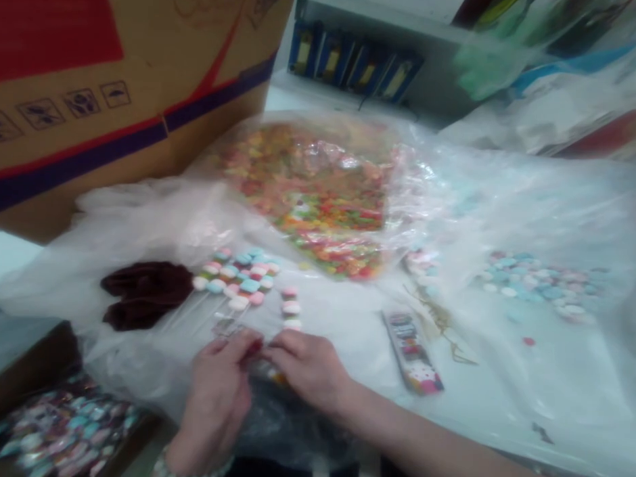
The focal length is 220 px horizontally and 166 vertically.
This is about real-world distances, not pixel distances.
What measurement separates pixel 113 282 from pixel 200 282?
11.1 cm

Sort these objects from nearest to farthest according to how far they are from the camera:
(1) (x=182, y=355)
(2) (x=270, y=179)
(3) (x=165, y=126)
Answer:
(1) (x=182, y=355), (3) (x=165, y=126), (2) (x=270, y=179)

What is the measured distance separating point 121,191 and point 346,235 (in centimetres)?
40.4

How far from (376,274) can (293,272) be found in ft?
0.52

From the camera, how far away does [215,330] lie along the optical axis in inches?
9.40

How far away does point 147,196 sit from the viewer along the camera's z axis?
1.033 feet

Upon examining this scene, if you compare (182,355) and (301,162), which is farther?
(301,162)

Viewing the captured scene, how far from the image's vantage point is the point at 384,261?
16.74 inches

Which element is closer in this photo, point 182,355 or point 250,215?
point 182,355

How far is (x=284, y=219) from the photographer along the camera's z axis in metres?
0.44

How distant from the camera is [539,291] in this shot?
54.7 centimetres

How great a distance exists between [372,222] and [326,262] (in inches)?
7.10

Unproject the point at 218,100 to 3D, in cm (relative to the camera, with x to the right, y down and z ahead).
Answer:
(-19.3, -35.6, 40.6)

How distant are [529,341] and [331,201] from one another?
533mm

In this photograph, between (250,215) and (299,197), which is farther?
(299,197)

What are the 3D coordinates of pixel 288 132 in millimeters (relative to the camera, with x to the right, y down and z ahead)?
(-68, -324, 499)

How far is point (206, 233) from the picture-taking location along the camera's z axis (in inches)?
12.35

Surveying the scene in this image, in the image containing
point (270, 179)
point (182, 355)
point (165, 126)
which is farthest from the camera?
point (270, 179)

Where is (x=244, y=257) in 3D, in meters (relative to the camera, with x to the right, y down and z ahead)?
(-0.131, 0.045, 0.372)

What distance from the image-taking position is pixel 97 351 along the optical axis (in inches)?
9.62

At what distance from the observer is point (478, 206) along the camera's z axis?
472 millimetres

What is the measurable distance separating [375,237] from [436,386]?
0.32 metres

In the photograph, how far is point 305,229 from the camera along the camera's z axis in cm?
43.9
